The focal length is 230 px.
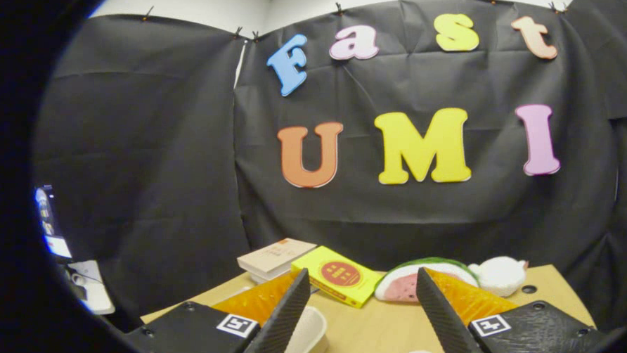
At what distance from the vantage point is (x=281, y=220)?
1086 mm

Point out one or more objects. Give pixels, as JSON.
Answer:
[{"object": "box", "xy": [302, 348]}, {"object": "counter", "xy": [365, 342]}]

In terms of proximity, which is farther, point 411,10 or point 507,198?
point 411,10

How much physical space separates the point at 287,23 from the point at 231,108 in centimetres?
71.5

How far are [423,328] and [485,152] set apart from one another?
69.3cm

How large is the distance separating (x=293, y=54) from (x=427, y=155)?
908 millimetres

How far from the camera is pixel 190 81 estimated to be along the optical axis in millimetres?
952

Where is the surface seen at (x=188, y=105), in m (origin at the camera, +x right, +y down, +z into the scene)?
(-0.663, -0.383, 0.961)

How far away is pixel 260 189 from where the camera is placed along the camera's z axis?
44.17 inches

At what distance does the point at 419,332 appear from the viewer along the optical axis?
1.215 ft

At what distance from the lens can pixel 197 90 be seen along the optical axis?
3.259ft

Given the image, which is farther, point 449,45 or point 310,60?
point 310,60

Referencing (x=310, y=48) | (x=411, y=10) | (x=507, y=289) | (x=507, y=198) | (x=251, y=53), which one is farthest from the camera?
(x=251, y=53)

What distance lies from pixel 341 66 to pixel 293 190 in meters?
0.691

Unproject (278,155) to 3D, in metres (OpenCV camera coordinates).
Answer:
(-0.176, -0.115, 1.116)

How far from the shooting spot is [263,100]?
114.7 centimetres

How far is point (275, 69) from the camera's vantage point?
110.9 centimetres

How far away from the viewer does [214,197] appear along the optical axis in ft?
3.528
